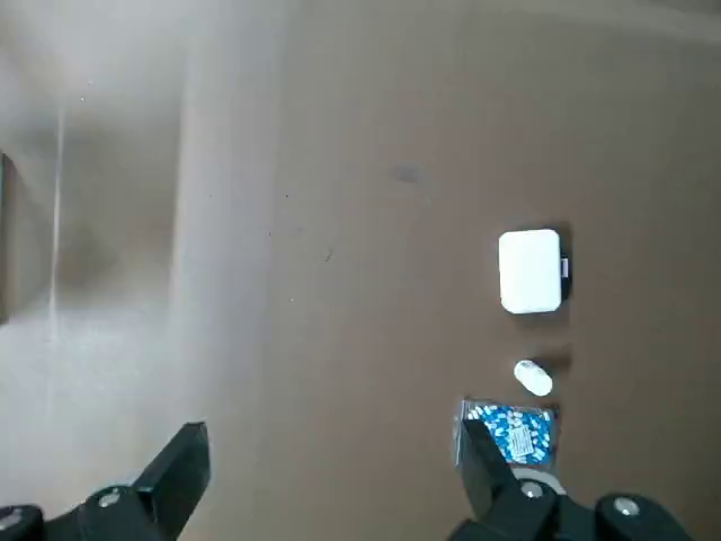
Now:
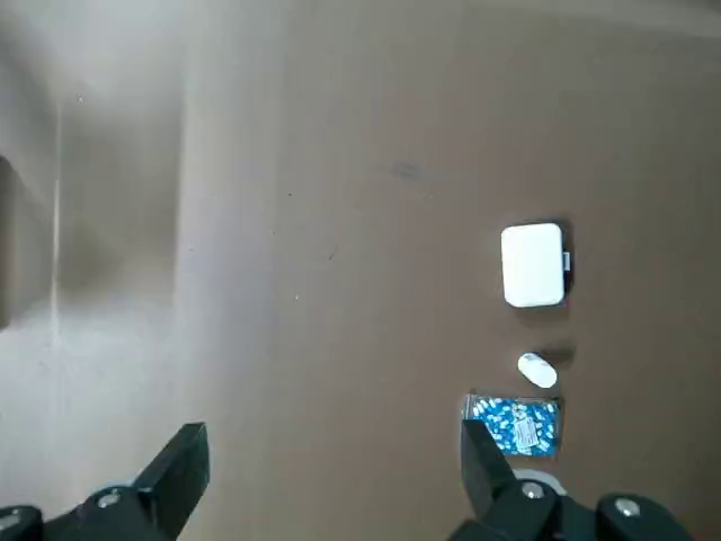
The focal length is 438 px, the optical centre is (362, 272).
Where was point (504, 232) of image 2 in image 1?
[501, 237]
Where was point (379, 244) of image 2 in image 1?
[375, 247]
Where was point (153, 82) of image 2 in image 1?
[154, 83]
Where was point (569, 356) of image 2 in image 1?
[566, 364]
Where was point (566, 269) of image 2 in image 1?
[563, 276]
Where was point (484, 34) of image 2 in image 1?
[485, 38]
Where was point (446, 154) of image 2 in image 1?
[445, 159]
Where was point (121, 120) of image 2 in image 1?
[121, 120]
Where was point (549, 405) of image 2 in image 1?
[545, 413]
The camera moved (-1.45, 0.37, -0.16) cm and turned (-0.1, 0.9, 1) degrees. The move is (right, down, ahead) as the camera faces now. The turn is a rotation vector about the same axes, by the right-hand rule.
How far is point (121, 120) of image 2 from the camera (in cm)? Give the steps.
In image 1: (121, 120)
Lens distortion: small
With the camera's turn undone = (121, 120) rotated by (0.1, -0.9, -1) degrees = (109, 122)
Disparity in x = 109 - 121 = -12 px
Pixels from centre = 109 - 362 = -253 px
Depth = (focal length × move right - pixels from centre × move ahead) / disparity = (438 × (-1.45) - (-253) × (-0.16)) / (-12) = (-635.1 - 40.48) / (-12) = -675.58 / (-12) = 56.3 cm
